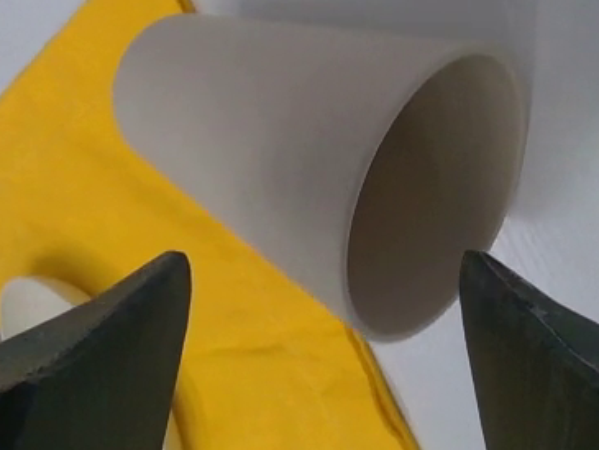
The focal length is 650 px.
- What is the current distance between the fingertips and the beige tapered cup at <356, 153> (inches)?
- Close to 1.2 in.
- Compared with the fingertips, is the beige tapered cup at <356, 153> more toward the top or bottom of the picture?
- The beige tapered cup at <356, 153> is closer to the top edge than the fingertips.
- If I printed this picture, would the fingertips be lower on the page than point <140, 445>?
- No.
